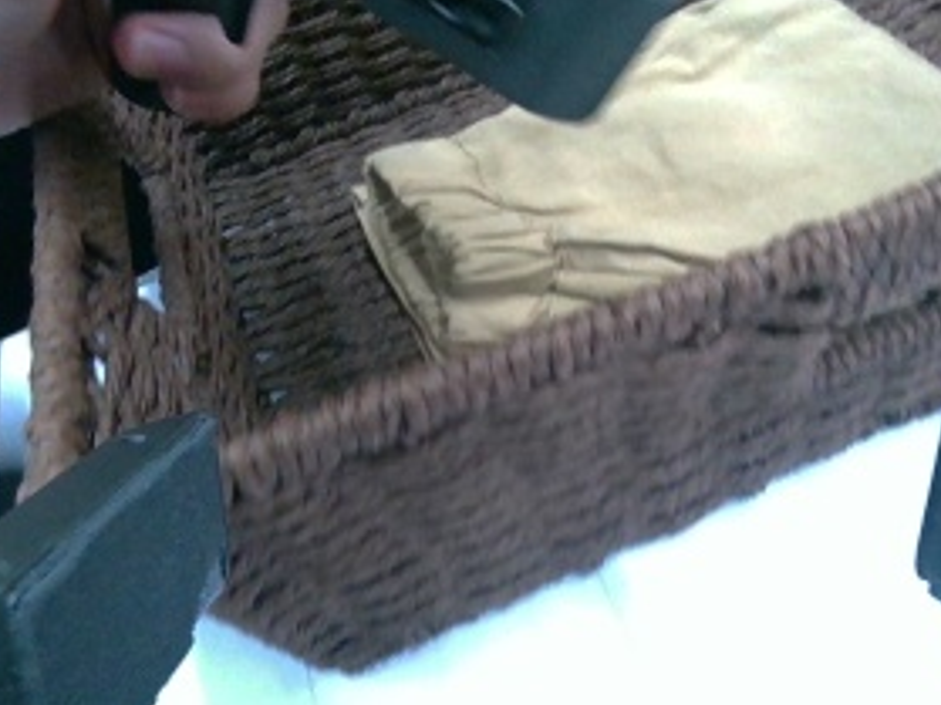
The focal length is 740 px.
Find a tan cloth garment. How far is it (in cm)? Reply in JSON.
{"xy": [699, 150], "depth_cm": 28.1}
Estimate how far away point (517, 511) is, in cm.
18.2
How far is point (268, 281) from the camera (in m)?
0.308
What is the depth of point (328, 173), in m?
0.346
